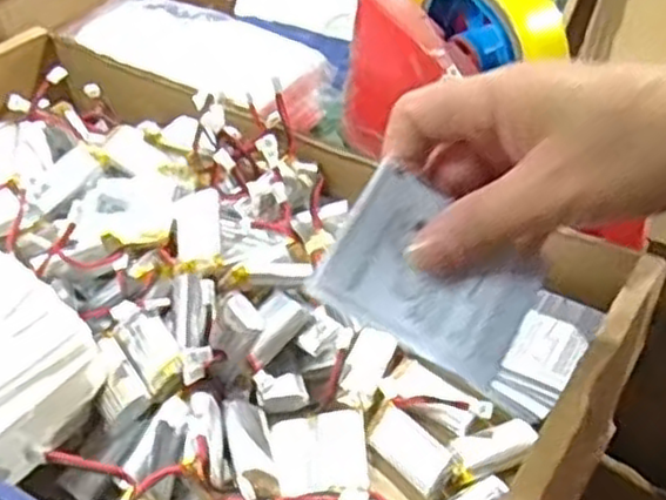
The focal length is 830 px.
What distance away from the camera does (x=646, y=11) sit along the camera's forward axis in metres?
1.105

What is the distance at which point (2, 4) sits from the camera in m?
0.526

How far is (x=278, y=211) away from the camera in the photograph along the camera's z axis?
1.346ft

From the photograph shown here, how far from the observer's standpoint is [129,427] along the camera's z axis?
0.325 metres

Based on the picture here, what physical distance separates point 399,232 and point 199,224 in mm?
123

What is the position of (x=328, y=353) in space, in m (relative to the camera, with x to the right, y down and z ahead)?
(-0.001, 0.045, 0.364)

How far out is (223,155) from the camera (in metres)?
0.408

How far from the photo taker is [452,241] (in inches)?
10.83

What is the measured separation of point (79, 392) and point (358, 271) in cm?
11.6

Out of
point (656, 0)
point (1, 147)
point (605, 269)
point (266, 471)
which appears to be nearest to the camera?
point (266, 471)

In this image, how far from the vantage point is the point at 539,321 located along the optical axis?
368 millimetres

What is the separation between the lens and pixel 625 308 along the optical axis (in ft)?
1.075

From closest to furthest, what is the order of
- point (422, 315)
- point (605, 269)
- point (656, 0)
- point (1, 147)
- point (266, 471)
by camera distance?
point (422, 315) → point (266, 471) → point (605, 269) → point (1, 147) → point (656, 0)

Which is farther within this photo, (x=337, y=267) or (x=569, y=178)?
(x=337, y=267)

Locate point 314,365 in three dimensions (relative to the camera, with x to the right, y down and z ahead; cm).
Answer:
(-0.8, 5.0, 36.4)

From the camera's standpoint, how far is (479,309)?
0.284 meters

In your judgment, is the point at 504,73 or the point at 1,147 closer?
the point at 504,73

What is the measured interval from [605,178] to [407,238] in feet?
0.232

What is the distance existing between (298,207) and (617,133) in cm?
20.2

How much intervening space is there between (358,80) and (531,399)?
0.220m

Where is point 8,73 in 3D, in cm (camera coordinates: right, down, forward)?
(-17.6, -9.7, 48.5)

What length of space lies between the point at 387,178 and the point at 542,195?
5.3 cm

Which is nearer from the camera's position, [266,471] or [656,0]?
[266,471]
